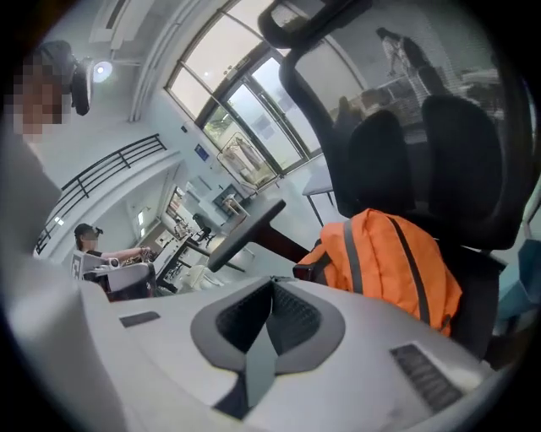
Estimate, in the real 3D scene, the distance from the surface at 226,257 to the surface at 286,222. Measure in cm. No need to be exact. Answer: The surface at 226,257 and the surface at 286,222 are 145 centimeters apart.
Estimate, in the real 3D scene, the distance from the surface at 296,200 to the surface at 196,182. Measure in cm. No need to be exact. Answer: The surface at 296,200 and the surface at 196,182 are 332 centimeters apart.
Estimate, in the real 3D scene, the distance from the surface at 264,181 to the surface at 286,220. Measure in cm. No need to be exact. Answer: The surface at 264,181 and the surface at 286,220 are 218 centimeters apart.
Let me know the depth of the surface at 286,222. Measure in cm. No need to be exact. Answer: The depth of the surface at 286,222 is 168 centimeters.
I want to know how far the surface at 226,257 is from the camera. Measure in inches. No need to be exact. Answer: The surface at 226,257 is at a depth of 10 inches.
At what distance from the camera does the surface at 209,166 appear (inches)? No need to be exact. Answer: The distance from the camera to the surface at 209,166 is 132 inches.
